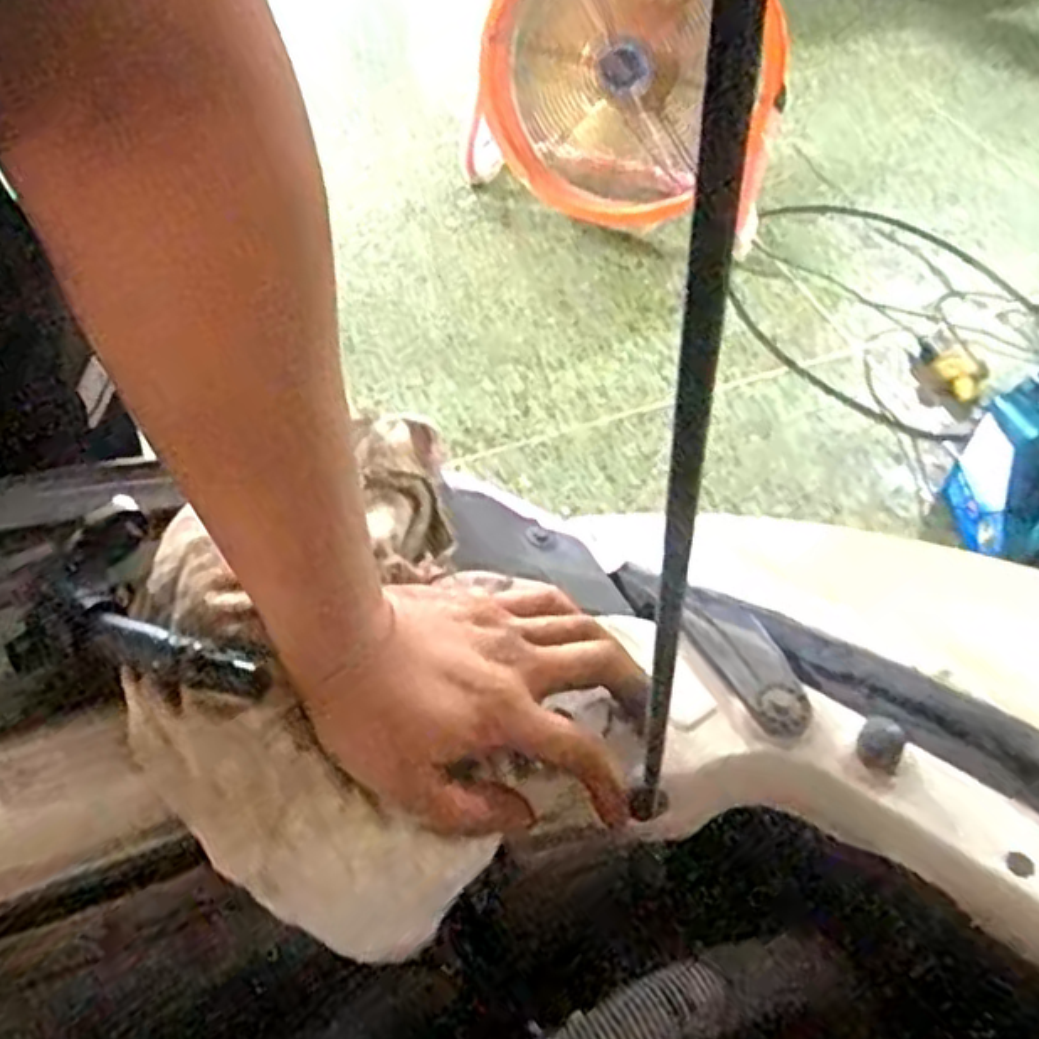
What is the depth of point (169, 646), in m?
0.46
